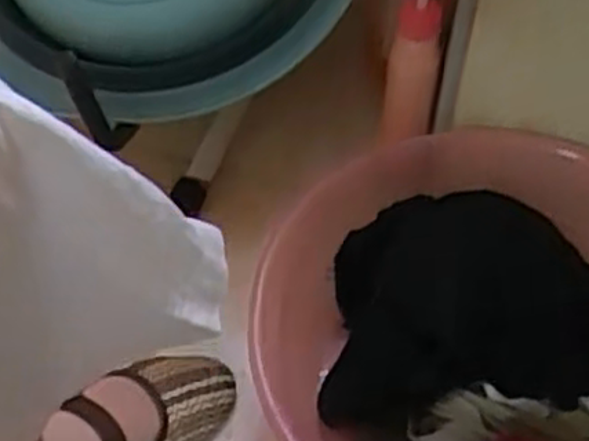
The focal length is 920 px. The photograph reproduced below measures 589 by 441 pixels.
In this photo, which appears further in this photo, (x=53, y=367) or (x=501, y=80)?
(x=501, y=80)

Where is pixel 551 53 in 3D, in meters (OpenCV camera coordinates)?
(0.195, -0.128, 0.710)

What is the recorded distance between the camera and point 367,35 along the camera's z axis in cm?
87.9

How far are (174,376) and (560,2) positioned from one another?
0.41m

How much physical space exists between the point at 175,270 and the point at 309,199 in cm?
28.5

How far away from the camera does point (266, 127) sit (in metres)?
0.93

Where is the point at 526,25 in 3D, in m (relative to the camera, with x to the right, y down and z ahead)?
(0.176, -0.148, 0.706)

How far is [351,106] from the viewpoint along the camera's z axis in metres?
0.93

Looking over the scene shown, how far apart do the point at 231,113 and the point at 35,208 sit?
1.729 ft

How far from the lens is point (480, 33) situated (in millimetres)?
730

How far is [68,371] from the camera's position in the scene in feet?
1.60

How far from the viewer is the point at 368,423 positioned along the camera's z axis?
2.358 feet

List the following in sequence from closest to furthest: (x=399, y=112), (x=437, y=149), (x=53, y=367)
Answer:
(x=53, y=367) → (x=437, y=149) → (x=399, y=112)

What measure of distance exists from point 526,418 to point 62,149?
1.441 feet

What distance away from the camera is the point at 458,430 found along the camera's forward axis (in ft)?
2.21

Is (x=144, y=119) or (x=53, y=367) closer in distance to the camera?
(x=53, y=367)

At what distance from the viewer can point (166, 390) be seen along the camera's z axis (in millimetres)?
718

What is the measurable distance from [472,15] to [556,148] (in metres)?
0.12

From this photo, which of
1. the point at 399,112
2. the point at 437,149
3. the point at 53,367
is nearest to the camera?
the point at 53,367

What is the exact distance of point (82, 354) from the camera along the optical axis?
0.47 metres

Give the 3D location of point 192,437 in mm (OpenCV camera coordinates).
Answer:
(-79, 167, 706)

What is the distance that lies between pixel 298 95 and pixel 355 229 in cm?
21.2
